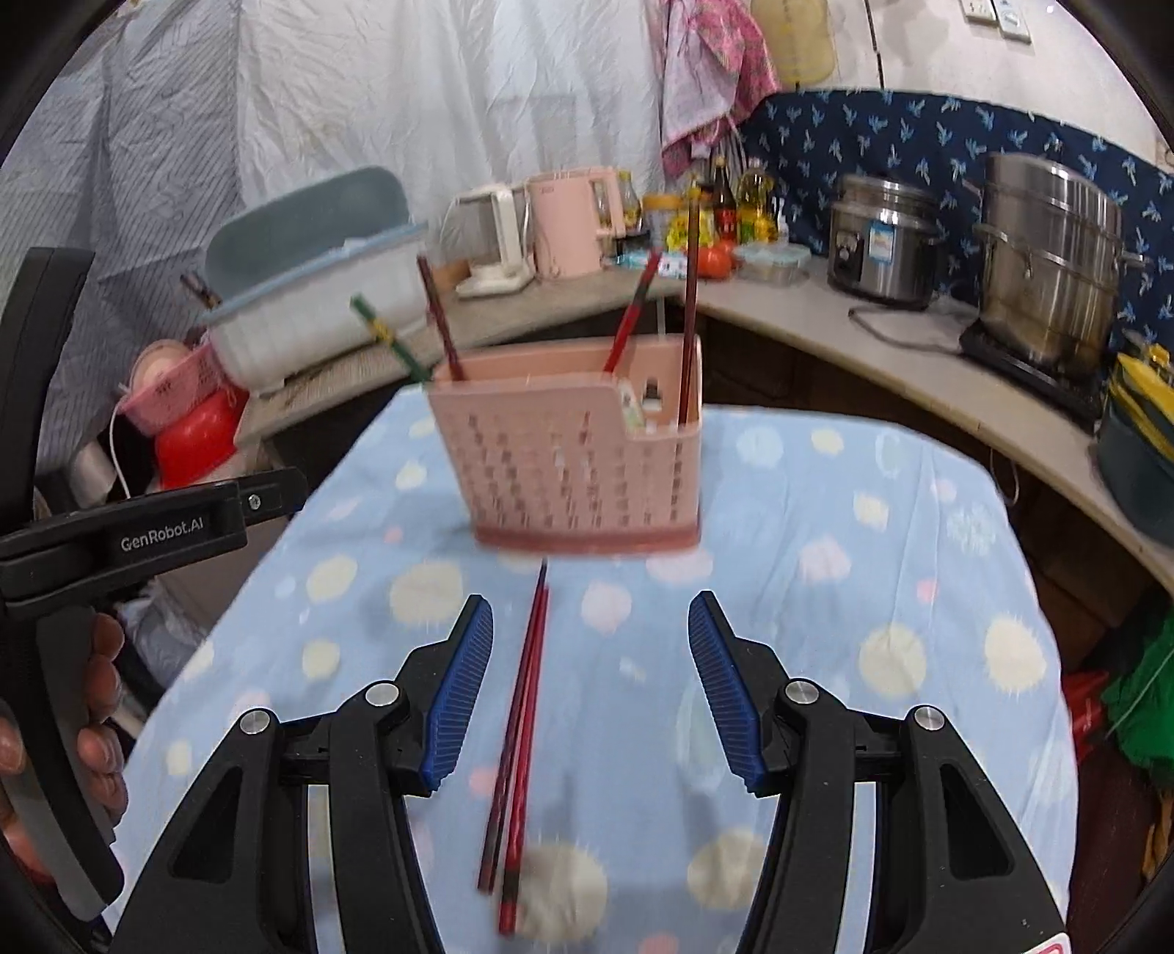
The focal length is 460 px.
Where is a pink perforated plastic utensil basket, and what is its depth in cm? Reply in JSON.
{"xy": [552, 472], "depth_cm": 31.1}
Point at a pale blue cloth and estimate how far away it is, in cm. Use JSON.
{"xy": [858, 548], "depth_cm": 30.8}
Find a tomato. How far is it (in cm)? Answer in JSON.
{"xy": [715, 263], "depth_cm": 83.8}
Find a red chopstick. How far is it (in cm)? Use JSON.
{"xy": [633, 310], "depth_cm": 28.6}
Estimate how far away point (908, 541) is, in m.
0.30
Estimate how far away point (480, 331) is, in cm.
65.7
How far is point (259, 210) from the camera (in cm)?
51.3
